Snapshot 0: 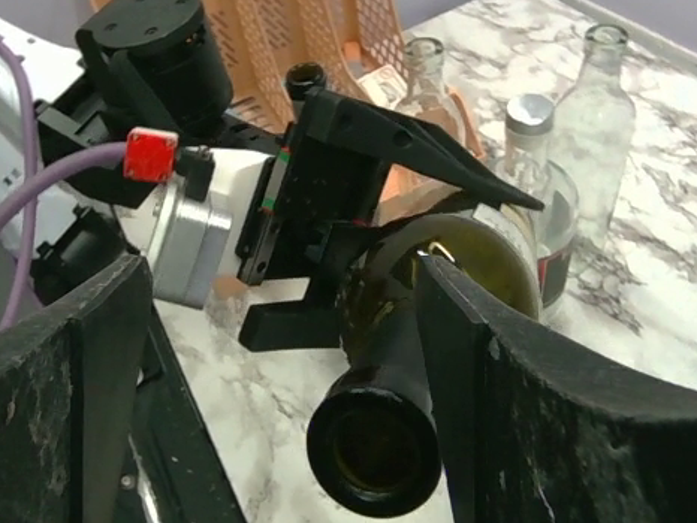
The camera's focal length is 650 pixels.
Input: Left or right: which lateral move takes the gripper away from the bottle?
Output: left
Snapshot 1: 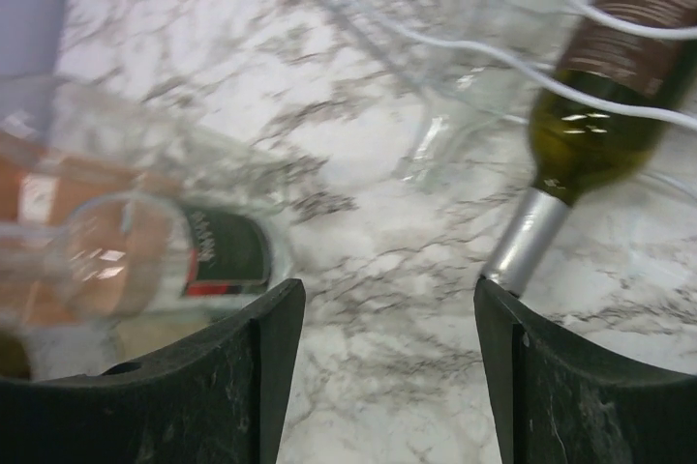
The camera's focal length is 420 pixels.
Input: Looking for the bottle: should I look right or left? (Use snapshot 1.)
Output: left
